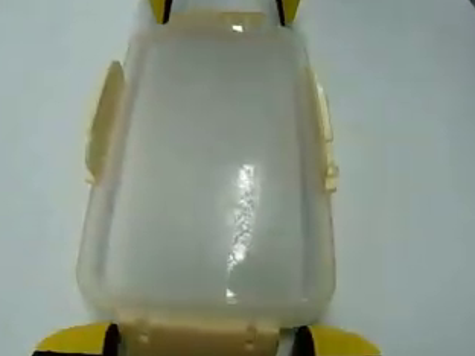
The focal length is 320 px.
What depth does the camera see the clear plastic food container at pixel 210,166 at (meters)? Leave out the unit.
0.157

